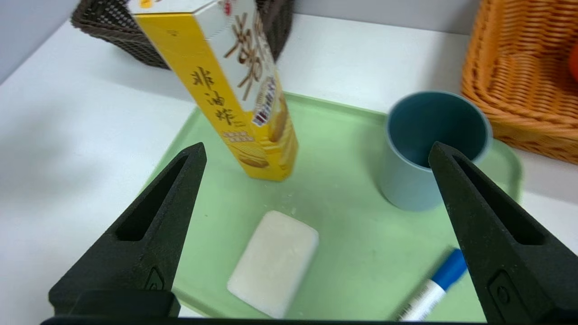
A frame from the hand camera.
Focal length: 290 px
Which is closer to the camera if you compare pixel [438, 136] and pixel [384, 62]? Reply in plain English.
Closer: pixel [438, 136]
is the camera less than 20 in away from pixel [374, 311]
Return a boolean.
True
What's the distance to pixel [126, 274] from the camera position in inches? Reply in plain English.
It's about 2.5 in away.
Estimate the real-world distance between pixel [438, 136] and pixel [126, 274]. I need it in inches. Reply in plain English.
My estimate is 10.3 in.
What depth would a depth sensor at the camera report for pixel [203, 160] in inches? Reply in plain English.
Somewhere near 4.6 in.
